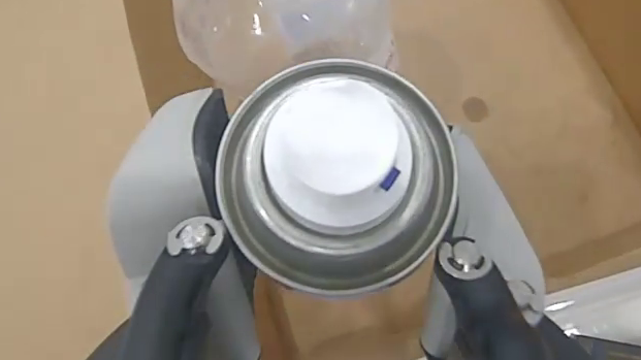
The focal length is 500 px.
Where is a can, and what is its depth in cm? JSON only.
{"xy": [337, 170], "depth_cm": 9.1}
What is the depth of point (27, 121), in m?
0.246
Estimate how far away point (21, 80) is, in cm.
25.6
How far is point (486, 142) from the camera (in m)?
0.253
